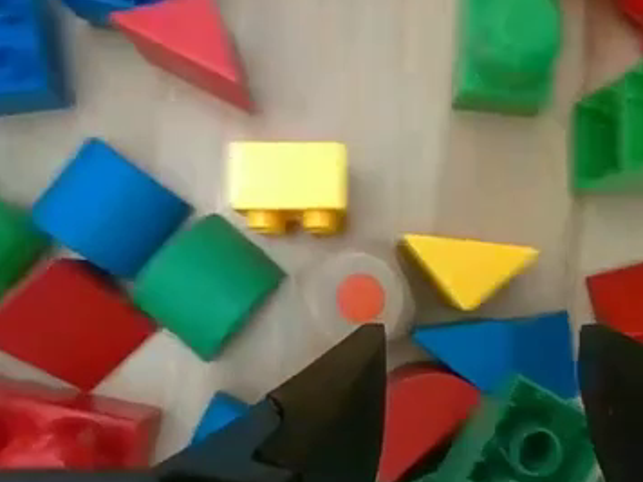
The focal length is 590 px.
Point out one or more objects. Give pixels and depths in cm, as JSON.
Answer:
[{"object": "blue wedge", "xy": [499, 351], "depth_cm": 16.5}, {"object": "small yellow wedge-shaped block", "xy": [466, 266], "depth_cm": 16.6}]

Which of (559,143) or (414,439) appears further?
(559,143)

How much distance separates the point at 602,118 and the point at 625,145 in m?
0.028

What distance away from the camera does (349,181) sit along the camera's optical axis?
0.657 ft

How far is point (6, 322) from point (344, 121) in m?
0.115

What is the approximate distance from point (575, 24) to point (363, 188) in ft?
0.318

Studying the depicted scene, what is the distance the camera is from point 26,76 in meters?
0.189

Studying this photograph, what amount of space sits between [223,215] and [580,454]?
13.3 cm

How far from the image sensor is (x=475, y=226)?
0.197 metres

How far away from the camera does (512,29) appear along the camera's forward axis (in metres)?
0.169

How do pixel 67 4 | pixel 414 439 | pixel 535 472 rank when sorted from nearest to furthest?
pixel 535 472
pixel 414 439
pixel 67 4

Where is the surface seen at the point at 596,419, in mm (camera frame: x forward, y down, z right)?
(88, 29, 45)

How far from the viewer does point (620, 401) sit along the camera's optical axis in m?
0.079

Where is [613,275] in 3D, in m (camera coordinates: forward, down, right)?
(0.188, 0.012, 0.100)

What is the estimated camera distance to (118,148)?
0.673 ft

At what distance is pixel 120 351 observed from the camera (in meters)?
0.194

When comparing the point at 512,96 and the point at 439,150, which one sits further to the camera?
the point at 439,150

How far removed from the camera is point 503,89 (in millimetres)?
178
